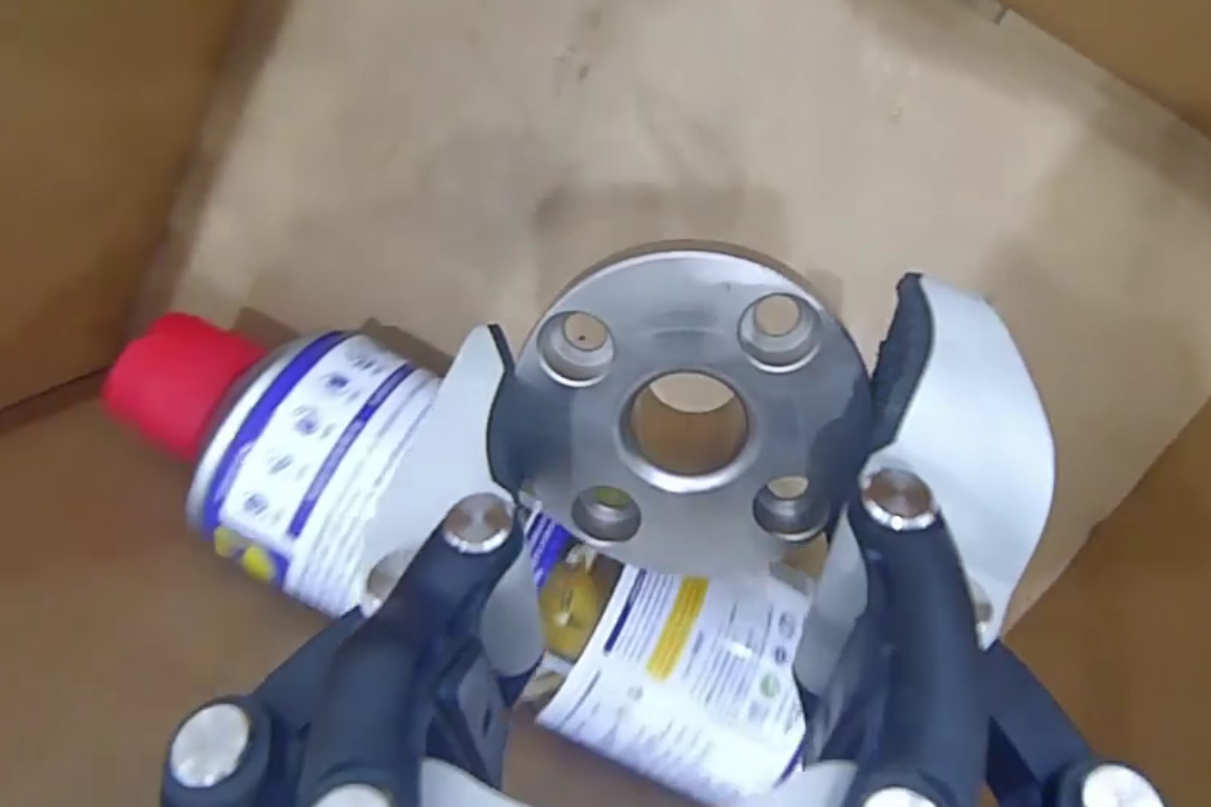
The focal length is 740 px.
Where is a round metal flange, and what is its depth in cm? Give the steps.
Position in the image: (660, 328)
Edges: (691, 245), (691, 572)
Apparent size = 572 − 245 = 327 px
Actual size ≈ 5.1 cm
Distance from the camera = focal length × actual size ÷ apparent size = 740 × 5.1 ÷ 327 = 11.5 cm
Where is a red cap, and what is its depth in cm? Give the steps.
Position in the image: (167, 384)
Edges: (140, 434), (211, 324)
Apparent size = √((211 − 140)² + (434 − 324)²) = 131 px
Actual size ≈ 3.2 cm
Distance from the camera = focal length × actual size ÷ apparent size = 740 × 3.2 ÷ 131 = 18.1 cm
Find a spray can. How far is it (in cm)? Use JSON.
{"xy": [660, 672], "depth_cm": 16.9}
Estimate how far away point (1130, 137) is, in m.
0.190
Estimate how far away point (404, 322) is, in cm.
22.0
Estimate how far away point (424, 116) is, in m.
0.204
